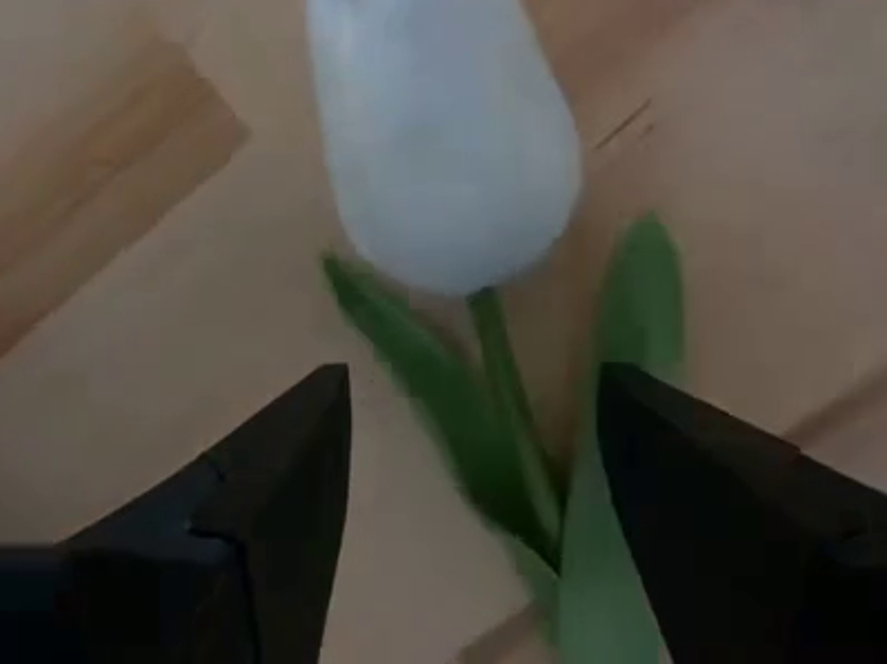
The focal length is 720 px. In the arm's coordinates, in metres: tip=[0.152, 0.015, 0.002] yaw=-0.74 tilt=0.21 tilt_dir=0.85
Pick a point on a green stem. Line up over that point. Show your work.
Green stem: pixel (485, 307)
Spot straight below the gripper: (474, 374)
Offset right in the image: about 0.002 m
Offset up in the image: about 0.011 m
Image right, in the arm's axes = (cos(yaw), sin(yaw)) = (cos(-0.74), sin(-0.74)) = (0.738, -0.674)
Image up, in the arm's axes = (-sin(yaw), cos(yaw)) = (0.674, 0.738)
Move = offset right * image right + offset up * image up = 0.002 * (0.738, -0.674) + 0.011 * (0.674, 0.738) = (0.009, 0.007) m
Target = tip + move = (0.152, 0.015) + (0.009, 0.007) = (0.161, 0.022) m
Length of the move = sqrt(0.009^2 + 0.007^2) = 0.011 m
Already lined up (within 0.02 m)? 0.011 < 0.02, so yes
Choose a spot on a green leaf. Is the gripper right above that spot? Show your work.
Green leaf: pixel (432, 371)
Spot straight below the gripper: (474, 374)
Offset right in the image: about -0.007 m
Offset up in the image: about 0.000 m
Image right, in the arm's axes = (cos(yaw), sin(yaw)) = (cos(-0.74), sin(-0.74)) = (0.738, -0.674)
Image up, in the arm's axes = (-sin(yaw), cos(yaw)) = (0.674, 0.738)
Move = offset right * image right + offset up * image up = -0.007 * (0.738, -0.674) + 0.000 * (0.674, 0.738) = (-0.005, 0.005) m
Target = tip + move = (0.152, 0.015) + (-0.005, 0.005) = (0.147, 0.020) m
Length of the move = sqrt((-0.005)^2 + 0.005^2) = 0.007 m
Lined up (within 0.02 m)? 0.007 < 0.02, so yes
